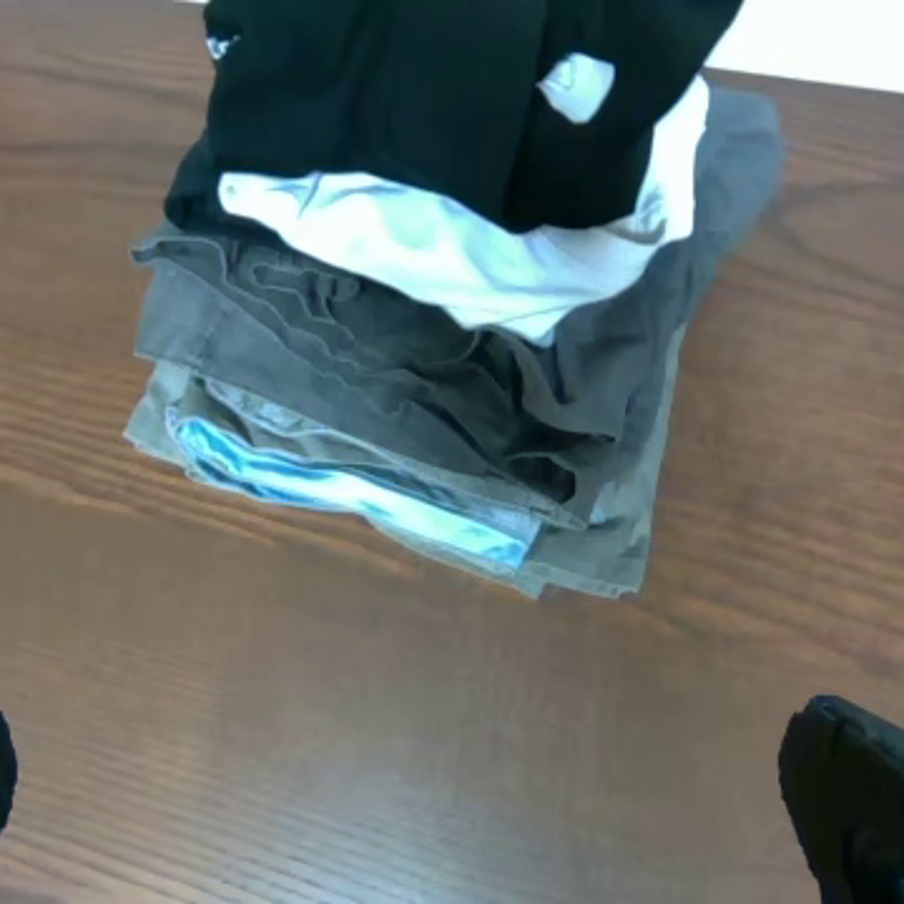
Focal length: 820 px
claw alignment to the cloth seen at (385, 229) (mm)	left: 7, up: 1
